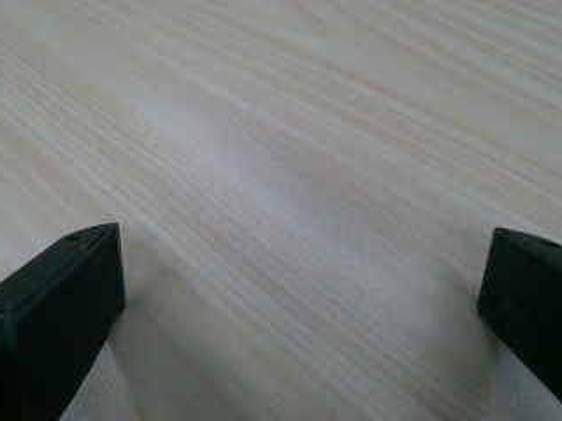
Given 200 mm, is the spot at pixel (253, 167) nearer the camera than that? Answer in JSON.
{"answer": true}

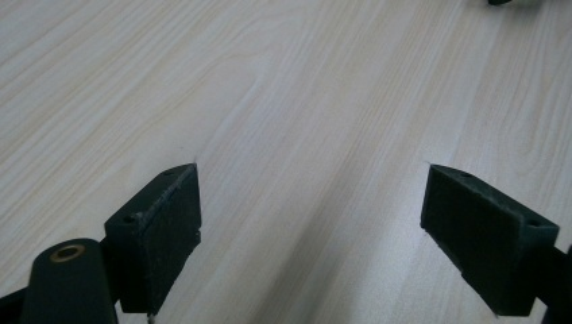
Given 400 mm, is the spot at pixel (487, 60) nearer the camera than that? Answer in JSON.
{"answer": true}

